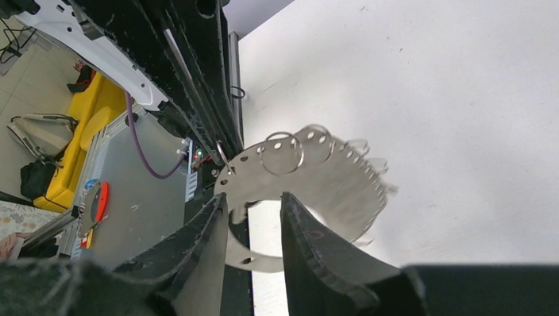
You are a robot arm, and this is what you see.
Weighing the spot at pixel column 76, row 90 against the spot at pixel column 302, row 145 for camera distance, the nearer is the spot at pixel column 302, row 145.
The straight-line distance between the spot at pixel column 114, row 168 and the spot at pixel column 27, row 257 is 0.368 meters.
Looking through the camera, the spot at pixel column 27, row 257 is about 0.873 meters away.
